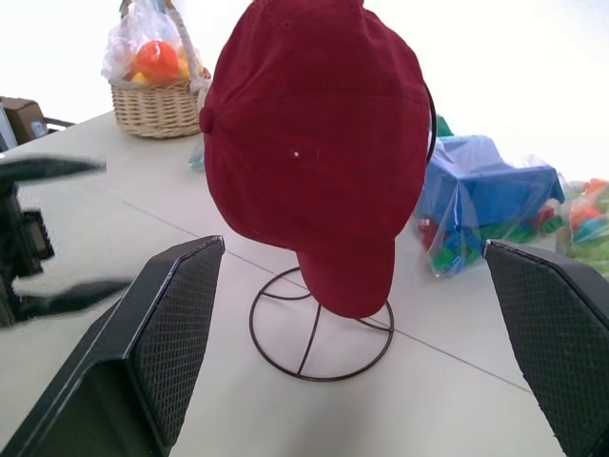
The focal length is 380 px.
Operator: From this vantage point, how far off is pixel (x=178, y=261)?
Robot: 8 centimeters
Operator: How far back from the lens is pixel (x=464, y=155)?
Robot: 50 centimeters
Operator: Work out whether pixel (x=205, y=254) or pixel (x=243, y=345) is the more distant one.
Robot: Pixel (x=243, y=345)
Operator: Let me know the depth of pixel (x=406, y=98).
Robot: 18 centimeters
